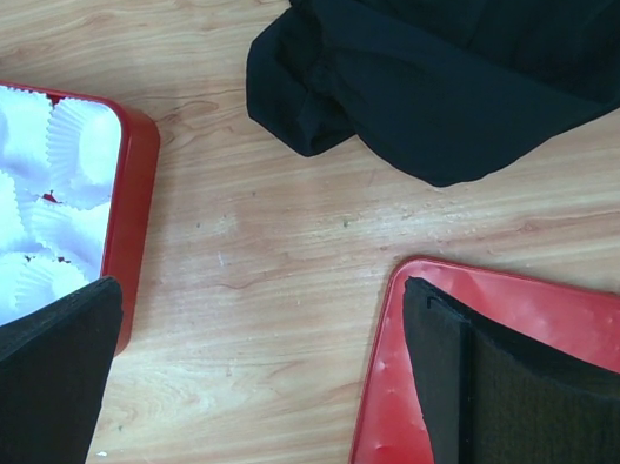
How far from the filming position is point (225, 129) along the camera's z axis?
351 millimetres

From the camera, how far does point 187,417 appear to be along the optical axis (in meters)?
0.372

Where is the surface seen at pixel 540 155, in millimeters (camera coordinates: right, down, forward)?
(154, -51, 345)

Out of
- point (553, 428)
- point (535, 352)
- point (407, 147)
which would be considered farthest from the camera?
point (407, 147)

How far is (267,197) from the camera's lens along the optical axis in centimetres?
35.5

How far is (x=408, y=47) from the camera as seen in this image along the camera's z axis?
0.860 feet

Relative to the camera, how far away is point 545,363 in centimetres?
8.6

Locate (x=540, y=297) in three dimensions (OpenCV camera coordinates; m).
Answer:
(0.156, 0.045, 0.352)

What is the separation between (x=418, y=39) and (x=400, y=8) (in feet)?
0.095

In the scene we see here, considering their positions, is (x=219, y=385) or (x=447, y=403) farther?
(x=219, y=385)

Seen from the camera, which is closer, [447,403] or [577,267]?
[447,403]

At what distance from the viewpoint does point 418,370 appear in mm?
135

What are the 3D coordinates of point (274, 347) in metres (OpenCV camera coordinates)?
(-0.026, 0.083, 0.365)

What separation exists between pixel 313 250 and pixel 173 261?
0.101 m

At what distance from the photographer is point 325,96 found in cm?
32.3

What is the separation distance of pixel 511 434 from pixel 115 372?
1.139 feet

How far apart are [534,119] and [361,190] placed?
116 mm

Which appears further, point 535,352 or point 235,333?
point 235,333

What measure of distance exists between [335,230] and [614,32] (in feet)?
0.662

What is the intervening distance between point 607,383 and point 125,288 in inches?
12.32

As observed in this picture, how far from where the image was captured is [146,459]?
1.236 feet

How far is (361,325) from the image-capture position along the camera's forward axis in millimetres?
361

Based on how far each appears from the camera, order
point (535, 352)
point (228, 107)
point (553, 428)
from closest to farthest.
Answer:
1. point (553, 428)
2. point (535, 352)
3. point (228, 107)
